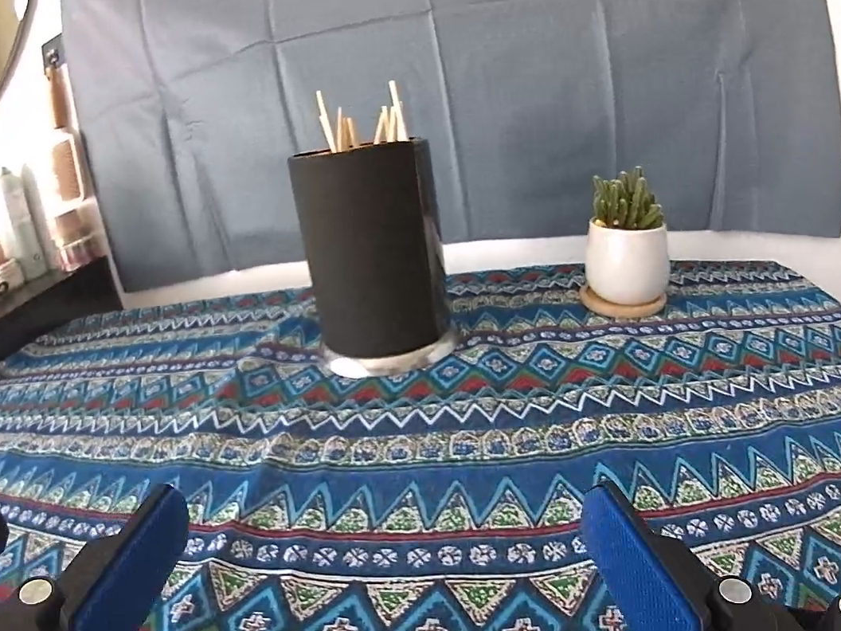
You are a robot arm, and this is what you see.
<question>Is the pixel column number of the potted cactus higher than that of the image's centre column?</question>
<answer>yes</answer>
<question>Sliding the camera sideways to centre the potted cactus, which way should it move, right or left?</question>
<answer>right</answer>
